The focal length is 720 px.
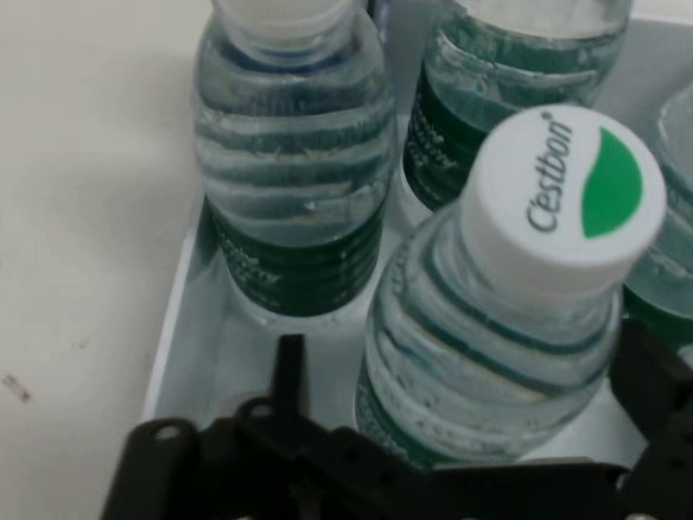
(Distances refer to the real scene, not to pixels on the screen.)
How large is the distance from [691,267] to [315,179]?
0.331ft

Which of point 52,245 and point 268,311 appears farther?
point 52,245

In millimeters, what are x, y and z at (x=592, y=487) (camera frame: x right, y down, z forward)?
(38, 35, 111)

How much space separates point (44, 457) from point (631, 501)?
0.786 feet

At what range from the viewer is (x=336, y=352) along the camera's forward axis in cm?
29.5

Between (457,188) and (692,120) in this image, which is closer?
(692,120)

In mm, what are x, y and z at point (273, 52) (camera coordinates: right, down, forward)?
(-16, -45, 157)

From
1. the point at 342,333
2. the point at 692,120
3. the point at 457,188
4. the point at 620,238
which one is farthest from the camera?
the point at 342,333

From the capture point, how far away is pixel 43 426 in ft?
0.928

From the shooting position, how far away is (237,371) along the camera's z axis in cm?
29.1

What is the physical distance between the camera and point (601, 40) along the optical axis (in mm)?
204

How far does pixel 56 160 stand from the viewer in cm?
33.6

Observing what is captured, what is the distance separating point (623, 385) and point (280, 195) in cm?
9.9

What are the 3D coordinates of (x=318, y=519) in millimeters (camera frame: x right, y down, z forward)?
(-5, 43, 118)

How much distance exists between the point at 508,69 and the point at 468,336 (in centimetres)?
10.1

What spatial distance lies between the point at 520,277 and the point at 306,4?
2.76 inches

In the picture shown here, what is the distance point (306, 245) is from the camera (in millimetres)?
214

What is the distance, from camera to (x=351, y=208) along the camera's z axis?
20.4 cm

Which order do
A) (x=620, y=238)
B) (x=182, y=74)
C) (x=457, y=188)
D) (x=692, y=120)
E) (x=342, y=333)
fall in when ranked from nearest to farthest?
(x=620, y=238) → (x=692, y=120) → (x=457, y=188) → (x=342, y=333) → (x=182, y=74)

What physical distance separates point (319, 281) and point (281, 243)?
0.030m

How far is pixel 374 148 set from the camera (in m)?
0.190

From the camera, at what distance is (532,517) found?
0.343 feet
